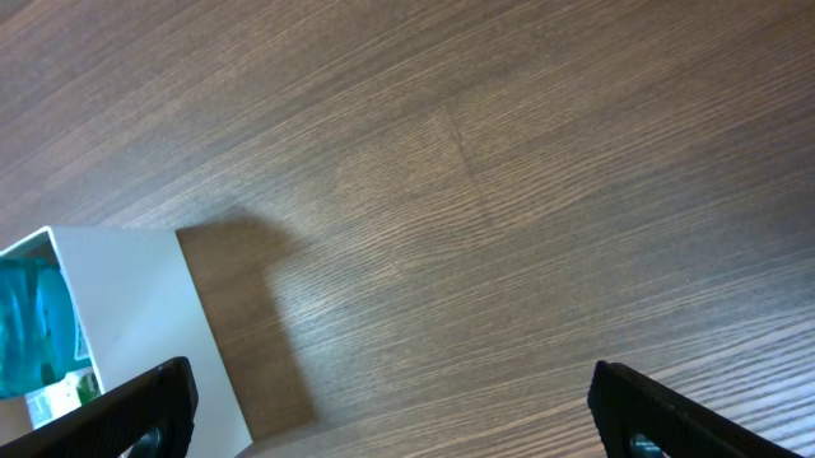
What advance is still needed to bring the fingertips level with the bottle at pixel column 43, row 351? (in mm)
=> ~107 millimeters
Relative to the gripper, how far over to the left or right is the bottle at pixel column 43, row 351? (in mm)
=> left by 203 millimeters
